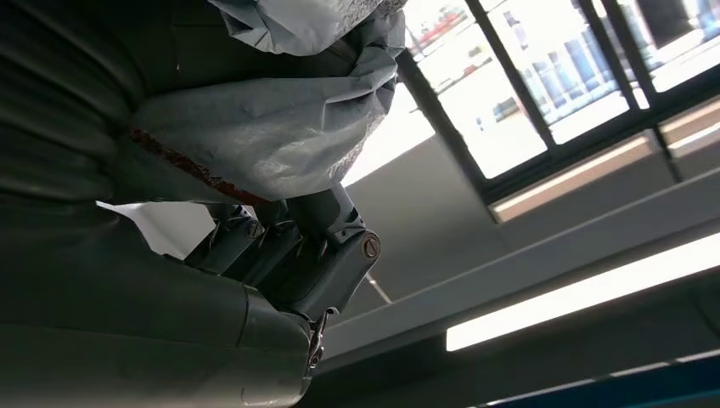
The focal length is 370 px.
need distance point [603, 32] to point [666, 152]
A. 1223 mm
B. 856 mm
B

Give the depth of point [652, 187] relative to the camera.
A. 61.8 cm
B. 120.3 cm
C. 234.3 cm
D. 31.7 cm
C

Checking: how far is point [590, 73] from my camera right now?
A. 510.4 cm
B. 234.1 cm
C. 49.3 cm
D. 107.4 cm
B

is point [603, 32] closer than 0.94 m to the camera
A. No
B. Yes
A

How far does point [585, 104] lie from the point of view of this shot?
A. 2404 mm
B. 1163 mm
A

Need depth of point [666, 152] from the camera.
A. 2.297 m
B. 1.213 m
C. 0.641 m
A

